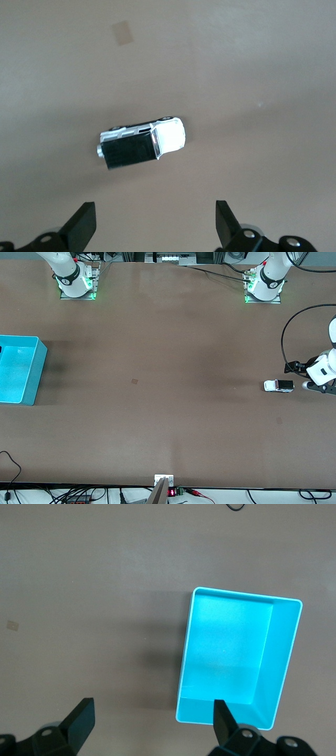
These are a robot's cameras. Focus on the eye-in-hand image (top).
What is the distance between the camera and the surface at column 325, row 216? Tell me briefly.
42.1 cm or so.
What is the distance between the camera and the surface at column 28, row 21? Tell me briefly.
27.0 cm or so.
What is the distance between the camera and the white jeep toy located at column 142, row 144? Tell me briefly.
28.6 cm or so.
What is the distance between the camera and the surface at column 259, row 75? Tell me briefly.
32.8 cm or so.
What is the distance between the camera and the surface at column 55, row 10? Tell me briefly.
27.1 cm or so.
